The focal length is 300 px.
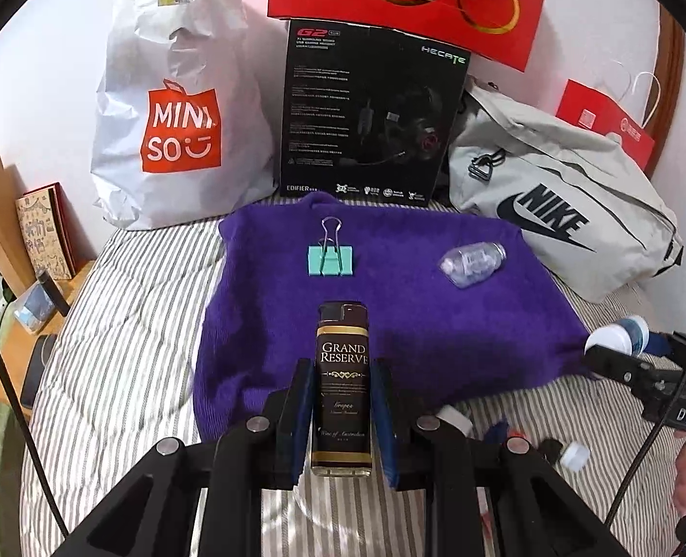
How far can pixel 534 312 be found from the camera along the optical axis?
0.909 feet

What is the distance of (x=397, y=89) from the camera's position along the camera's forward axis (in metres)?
0.285

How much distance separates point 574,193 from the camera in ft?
0.916

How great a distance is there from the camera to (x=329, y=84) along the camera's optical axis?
276mm

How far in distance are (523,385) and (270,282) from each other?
0.237 metres

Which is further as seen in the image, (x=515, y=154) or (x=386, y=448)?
(x=515, y=154)

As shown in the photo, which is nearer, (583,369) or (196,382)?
(196,382)

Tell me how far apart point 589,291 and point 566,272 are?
47 millimetres

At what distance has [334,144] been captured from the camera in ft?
1.089

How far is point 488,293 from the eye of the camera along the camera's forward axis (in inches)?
11.38

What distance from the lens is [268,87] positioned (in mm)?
286

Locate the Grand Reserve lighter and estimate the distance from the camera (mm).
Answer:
(343,381), 104 mm

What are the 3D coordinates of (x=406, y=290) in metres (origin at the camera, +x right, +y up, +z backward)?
(0.060, -0.011, -0.278)

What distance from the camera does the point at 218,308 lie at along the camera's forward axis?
0.654ft

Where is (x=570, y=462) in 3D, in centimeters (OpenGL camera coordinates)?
(19.2, -15.2, -15.9)

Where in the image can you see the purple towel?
[443, 333]

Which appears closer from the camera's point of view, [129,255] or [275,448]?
[275,448]

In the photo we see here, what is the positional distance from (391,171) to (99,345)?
379mm
